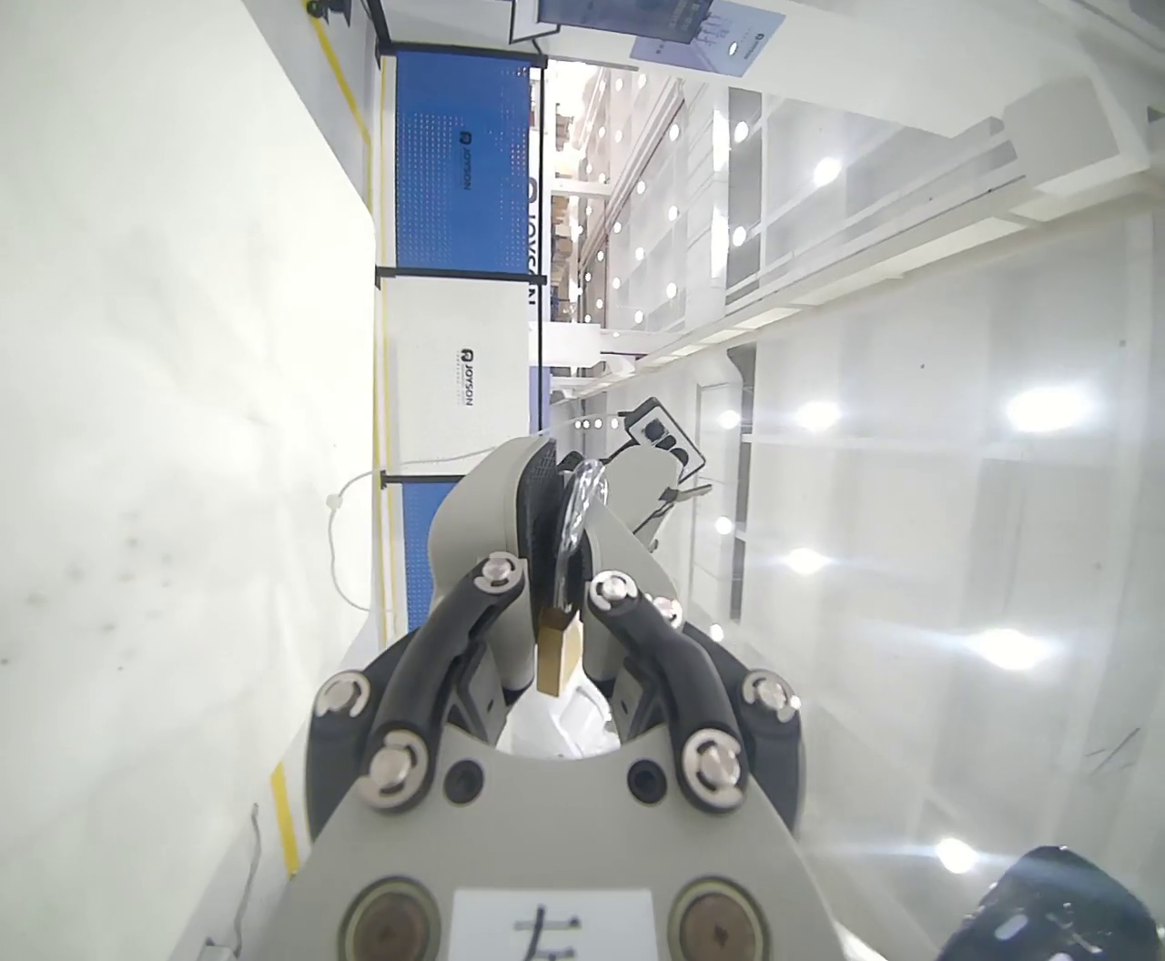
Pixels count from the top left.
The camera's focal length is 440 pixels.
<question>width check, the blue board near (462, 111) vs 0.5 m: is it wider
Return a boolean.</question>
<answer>true</answer>
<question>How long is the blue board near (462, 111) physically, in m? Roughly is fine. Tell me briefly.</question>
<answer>Roughly 1.3 m.</answer>
